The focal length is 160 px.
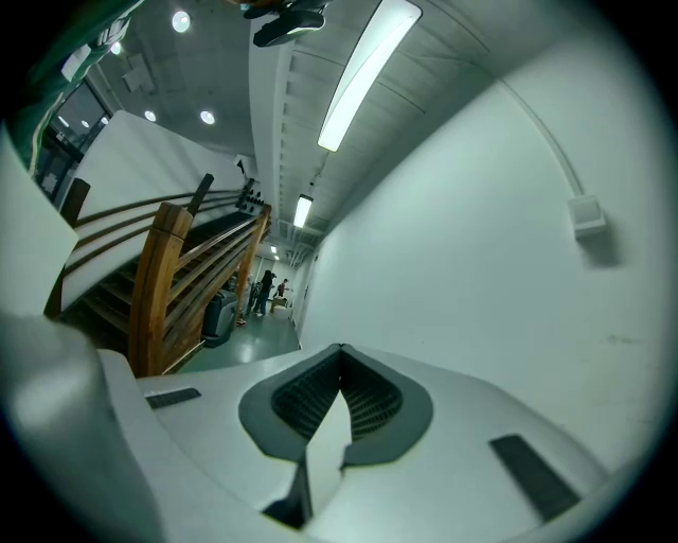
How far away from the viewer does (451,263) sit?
515 millimetres

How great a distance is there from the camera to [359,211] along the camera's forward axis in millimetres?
1670

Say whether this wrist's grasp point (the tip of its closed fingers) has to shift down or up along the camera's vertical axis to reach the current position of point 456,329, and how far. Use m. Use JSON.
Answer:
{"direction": "down", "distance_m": 0.140}

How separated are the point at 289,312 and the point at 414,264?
382.8 centimetres

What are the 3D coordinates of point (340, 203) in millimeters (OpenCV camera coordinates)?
(1, -1079, 2514)

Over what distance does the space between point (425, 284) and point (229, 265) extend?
7.532 feet

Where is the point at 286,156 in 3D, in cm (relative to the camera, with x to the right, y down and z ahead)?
(-67.4, -140.5, 170.6)

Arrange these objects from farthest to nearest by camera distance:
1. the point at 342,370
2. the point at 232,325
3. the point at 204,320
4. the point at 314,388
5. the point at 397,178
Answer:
1. the point at 232,325
2. the point at 204,320
3. the point at 397,178
4. the point at 342,370
5. the point at 314,388

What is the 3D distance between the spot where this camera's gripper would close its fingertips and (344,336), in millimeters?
1159

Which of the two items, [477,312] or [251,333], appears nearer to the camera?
[477,312]

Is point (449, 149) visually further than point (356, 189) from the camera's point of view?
No

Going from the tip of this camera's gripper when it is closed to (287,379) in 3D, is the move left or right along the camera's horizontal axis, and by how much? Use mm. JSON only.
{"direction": "left", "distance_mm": 18}

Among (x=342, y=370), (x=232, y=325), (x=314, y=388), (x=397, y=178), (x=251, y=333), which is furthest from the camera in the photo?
(x=251, y=333)

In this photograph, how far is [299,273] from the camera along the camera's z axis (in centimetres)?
381.5

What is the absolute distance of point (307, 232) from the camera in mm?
3525

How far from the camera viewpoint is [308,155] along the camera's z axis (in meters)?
1.644

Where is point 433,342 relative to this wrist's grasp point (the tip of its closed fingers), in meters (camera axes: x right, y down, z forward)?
(0.336, 0.205, 0.384)

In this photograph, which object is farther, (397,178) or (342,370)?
(397,178)

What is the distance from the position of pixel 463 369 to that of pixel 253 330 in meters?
3.106

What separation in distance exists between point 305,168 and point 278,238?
2.074 m

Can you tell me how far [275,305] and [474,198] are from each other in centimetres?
410.9

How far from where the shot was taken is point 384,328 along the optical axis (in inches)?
30.66

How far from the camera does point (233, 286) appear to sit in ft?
8.101

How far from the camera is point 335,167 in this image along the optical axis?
5.754 ft

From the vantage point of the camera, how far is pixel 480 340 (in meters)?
0.342

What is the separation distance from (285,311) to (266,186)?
2926 mm

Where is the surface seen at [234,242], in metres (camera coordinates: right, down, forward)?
(-1.314, -0.329, 1.765)
